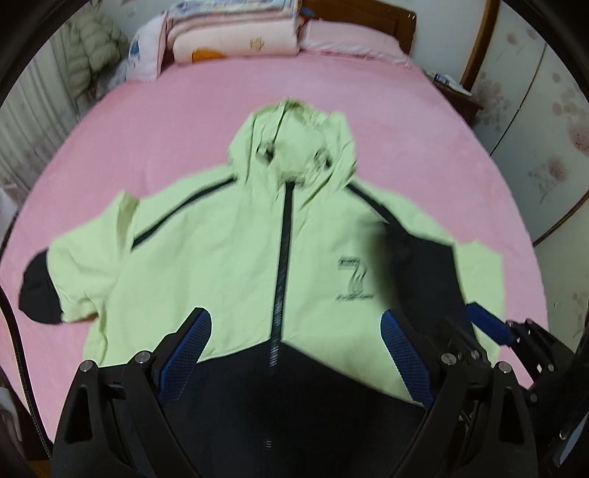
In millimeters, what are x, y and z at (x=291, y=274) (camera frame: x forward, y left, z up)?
(293, 2, -33)

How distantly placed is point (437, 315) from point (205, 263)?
0.997 feet

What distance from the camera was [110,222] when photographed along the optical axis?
0.954 ft

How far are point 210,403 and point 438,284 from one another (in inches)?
12.44

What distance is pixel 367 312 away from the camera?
265 millimetres

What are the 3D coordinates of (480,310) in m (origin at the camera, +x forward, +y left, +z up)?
(0.123, -0.142, -0.046)

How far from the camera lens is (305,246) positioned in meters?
0.309

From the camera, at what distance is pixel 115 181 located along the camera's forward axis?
0.374 metres

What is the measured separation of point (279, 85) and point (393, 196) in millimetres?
516

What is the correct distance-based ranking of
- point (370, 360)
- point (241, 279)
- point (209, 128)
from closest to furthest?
point (370, 360)
point (241, 279)
point (209, 128)

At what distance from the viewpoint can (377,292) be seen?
0.277 m

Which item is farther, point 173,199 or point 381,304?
point 173,199

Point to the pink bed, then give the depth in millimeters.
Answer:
[423,147], 435 millimeters

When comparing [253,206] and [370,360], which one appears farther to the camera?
[253,206]

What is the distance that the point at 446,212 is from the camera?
0.344m

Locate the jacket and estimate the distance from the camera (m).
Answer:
[228,265], 0.281 m

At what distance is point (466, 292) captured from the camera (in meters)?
0.259

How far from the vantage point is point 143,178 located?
0.373m

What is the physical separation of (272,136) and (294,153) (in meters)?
0.057
